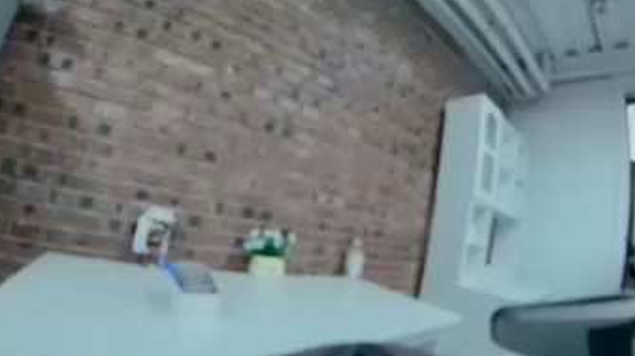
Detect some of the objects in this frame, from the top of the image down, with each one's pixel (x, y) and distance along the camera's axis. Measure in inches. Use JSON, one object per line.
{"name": "white shelf", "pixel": [481, 178], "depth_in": 66.2}
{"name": "white tabletop device", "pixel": [151, 236], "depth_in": 29.0}
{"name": "potted plant", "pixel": [268, 249], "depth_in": 38.4}
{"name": "white bottle", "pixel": [355, 260], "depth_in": 49.6}

